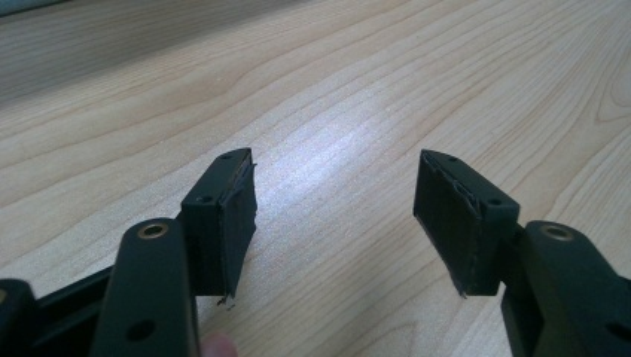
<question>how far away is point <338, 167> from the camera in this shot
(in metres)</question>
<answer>Roughly 0.140 metres</answer>
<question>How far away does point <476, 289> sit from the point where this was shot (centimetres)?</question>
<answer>Roughly 8.0 centimetres</answer>
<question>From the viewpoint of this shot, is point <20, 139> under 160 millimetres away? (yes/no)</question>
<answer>Yes</answer>
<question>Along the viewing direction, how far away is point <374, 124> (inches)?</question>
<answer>Roughly 6.1 inches</answer>
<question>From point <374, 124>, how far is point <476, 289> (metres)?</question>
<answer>Roughly 0.093 metres</answer>
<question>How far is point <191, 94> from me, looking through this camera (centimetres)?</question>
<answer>Roughly 13.9 centimetres</answer>
